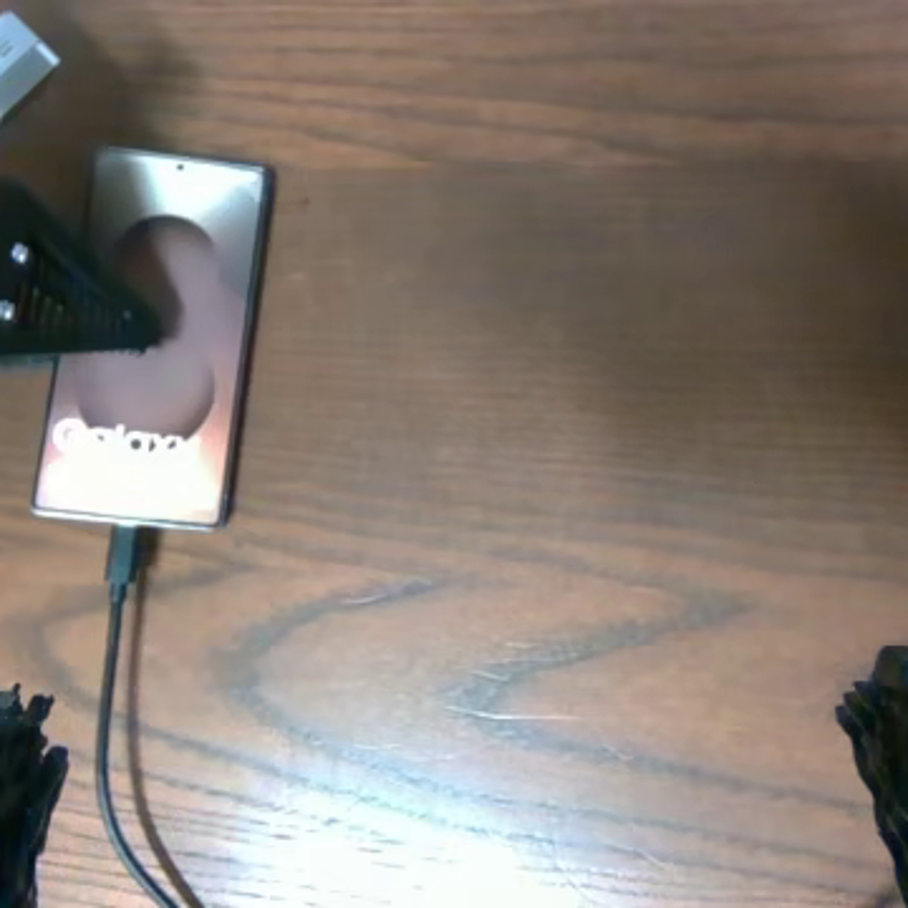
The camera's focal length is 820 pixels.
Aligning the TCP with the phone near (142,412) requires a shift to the left.
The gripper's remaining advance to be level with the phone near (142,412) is 249 mm.
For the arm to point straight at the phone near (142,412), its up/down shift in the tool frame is 58 mm down.
